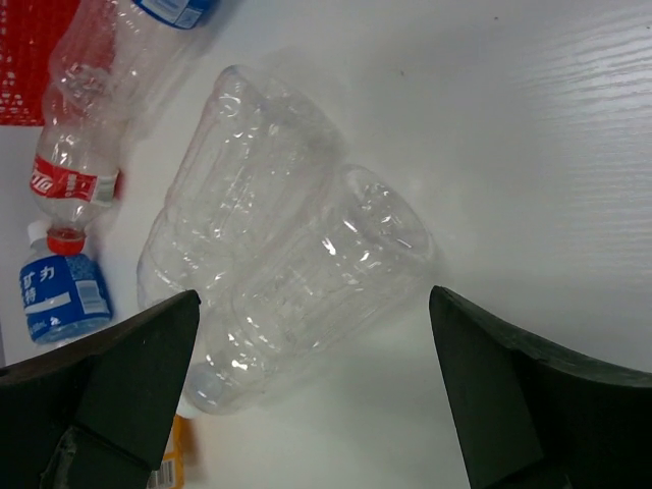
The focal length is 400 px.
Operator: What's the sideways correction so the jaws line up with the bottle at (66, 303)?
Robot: Left by 22.8 cm.
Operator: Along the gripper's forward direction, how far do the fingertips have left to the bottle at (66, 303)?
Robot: 11.2 cm.
